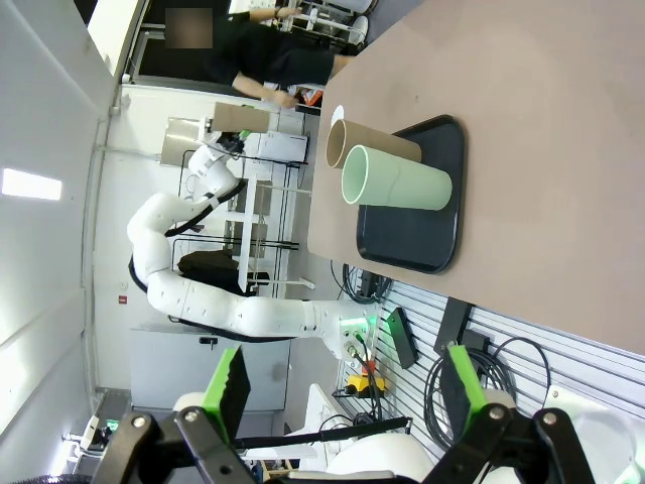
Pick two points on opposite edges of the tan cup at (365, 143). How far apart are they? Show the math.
True span ~ 15.9 cm
Endpoints: (328, 143), (415, 143)
Apparent span = 415 - 328 = 87 px
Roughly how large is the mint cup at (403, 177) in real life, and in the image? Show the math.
True span ~ 17.2 cm
Endpoints: (342, 173), (450, 181)
Apparent span = sqrt((450 - 342)**2 + (181 - 173)**2) = 108 px
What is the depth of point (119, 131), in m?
3.81
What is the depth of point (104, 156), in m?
3.77
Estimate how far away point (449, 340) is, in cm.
70.6
